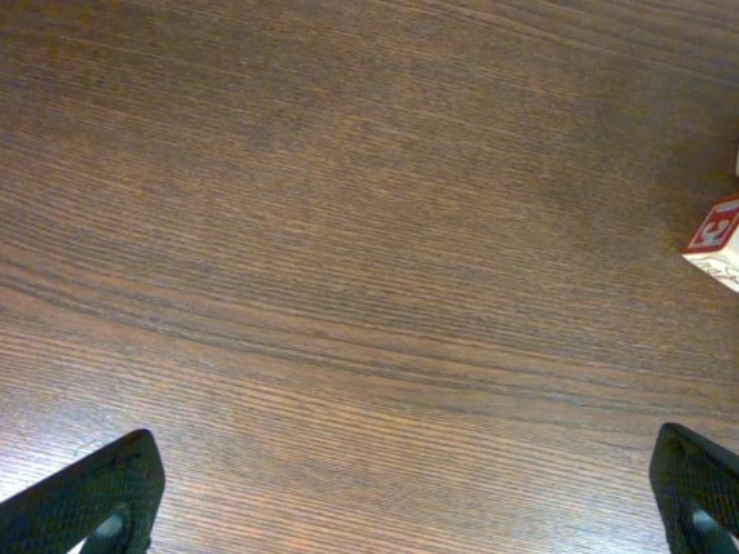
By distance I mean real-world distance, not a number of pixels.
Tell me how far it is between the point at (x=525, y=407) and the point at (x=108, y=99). 228 millimetres
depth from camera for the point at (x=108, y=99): Close to 229 millimetres.
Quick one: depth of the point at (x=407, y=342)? About 218 millimetres from the camera.
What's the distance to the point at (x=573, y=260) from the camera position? Somewhere near 214 millimetres.
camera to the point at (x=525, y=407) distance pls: It's about 214 millimetres away.
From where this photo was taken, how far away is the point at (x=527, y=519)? The depth is 213 millimetres.
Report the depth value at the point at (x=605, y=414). About 212 millimetres from the camera.
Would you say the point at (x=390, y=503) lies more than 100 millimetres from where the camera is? Yep
